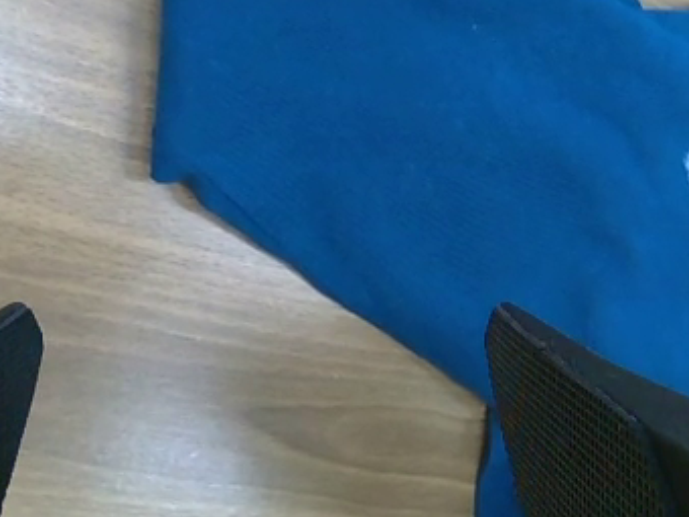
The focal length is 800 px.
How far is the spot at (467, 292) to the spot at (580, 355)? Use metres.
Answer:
0.17
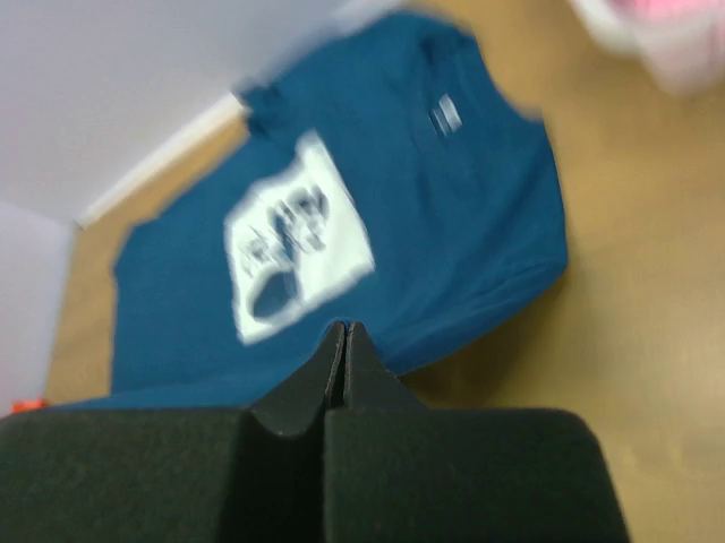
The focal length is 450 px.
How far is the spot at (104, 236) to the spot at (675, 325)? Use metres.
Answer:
0.84
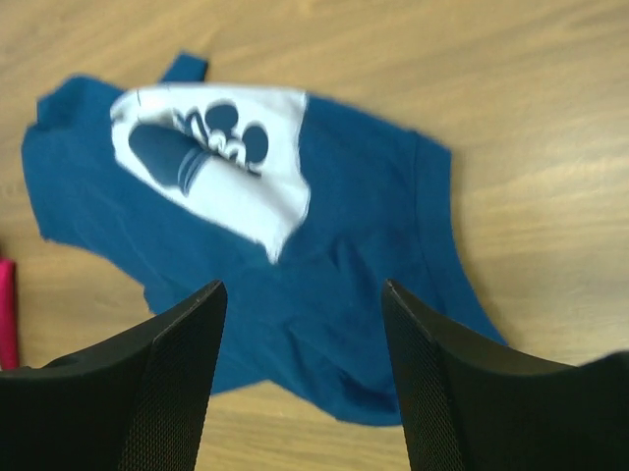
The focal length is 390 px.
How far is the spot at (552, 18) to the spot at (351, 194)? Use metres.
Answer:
0.15
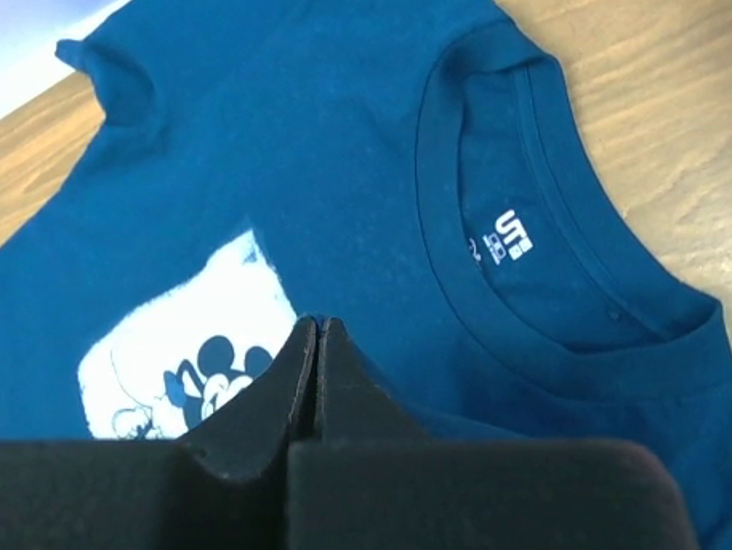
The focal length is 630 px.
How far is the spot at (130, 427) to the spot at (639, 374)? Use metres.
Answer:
0.31
